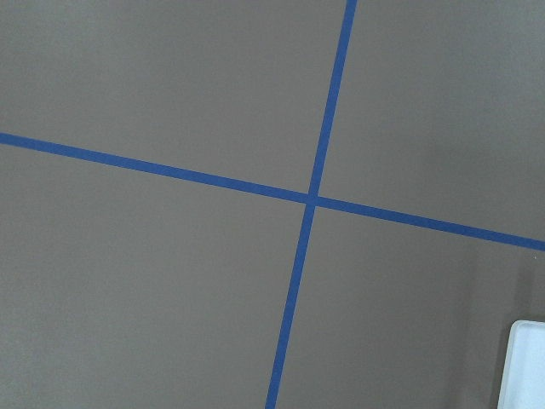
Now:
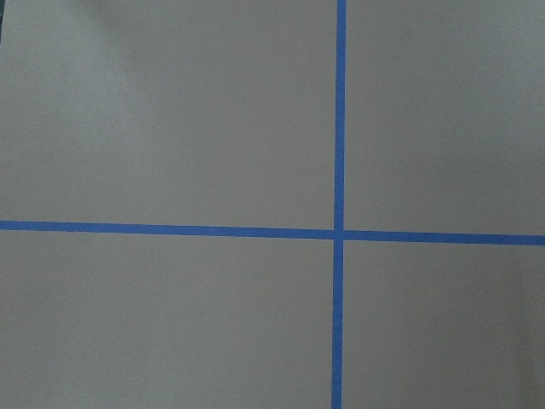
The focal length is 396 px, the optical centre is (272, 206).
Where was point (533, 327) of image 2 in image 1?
[473, 316]
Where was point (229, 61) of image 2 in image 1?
out of view
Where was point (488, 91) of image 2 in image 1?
[488, 80]
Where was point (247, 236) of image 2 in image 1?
[216, 185]
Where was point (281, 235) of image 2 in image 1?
[252, 190]
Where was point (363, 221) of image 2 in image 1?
[338, 190]
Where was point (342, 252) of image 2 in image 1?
[312, 218]
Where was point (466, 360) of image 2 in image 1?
[407, 337]
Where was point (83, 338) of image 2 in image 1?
[18, 265]
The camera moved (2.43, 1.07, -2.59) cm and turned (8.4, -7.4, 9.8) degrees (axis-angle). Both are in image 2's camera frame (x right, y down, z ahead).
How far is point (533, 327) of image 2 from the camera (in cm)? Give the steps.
Match in image 1: (473, 316)
Lens distortion: small
With the camera's turn undone = (473, 316) rotated by (-8.4, 7.4, -9.8) degrees = (579, 347)
Disparity in x = 579 - 533 = 46 px
Pixels from centre = 579 - 272 = 307 px
Depth = (focal length * move right - pixels from centre * move ahead) / disparity = (396 * 2.43 - 307 * (-2.59)) / 46 = (962.28 - (-795.13)) / 46 = 1757.41 / 46 = 38.2 cm
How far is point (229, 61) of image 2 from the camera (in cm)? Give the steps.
Match in image 1: out of view, so can't triangulate
Depth ≈ 44.1 cm
